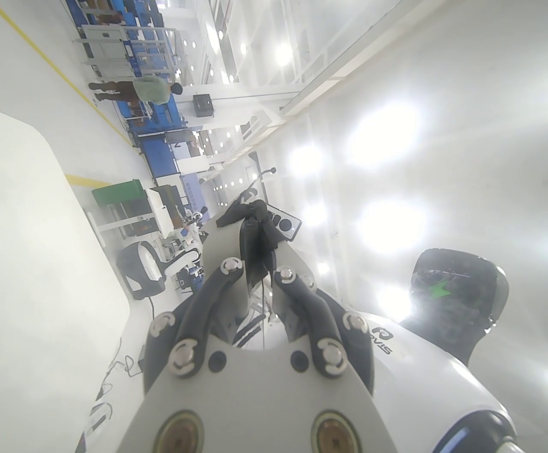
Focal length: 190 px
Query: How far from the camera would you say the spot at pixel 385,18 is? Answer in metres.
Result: 2.691
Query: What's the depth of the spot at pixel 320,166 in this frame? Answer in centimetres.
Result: 476.2
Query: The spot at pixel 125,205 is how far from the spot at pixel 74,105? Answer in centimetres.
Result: 152.0
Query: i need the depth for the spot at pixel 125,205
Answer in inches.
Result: 95.8
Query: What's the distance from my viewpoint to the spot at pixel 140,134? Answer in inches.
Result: 205.8
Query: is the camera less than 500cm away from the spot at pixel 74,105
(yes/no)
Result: Yes
